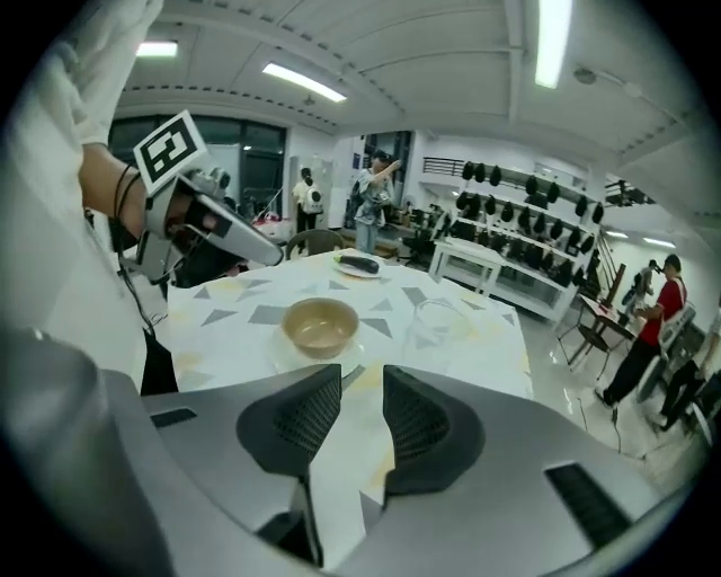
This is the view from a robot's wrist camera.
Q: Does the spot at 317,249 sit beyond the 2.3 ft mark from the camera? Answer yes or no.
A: yes
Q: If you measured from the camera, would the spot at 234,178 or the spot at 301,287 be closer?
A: the spot at 301,287
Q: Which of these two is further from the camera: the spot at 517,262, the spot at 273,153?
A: the spot at 273,153
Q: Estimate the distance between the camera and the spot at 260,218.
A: 10.7 ft
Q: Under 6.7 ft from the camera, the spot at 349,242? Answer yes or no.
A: no
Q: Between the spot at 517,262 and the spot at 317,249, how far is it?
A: 8.2 ft
